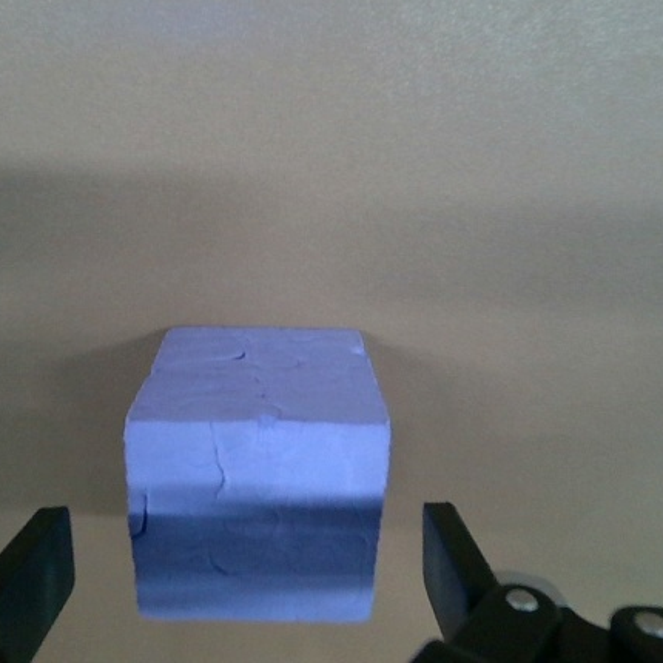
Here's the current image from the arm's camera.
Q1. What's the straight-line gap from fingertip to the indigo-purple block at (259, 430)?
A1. 0.048 meters

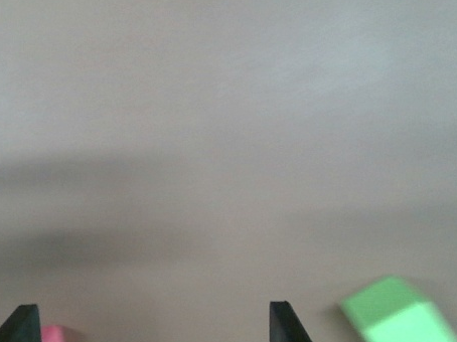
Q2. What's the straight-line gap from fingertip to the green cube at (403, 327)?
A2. 0.293 meters

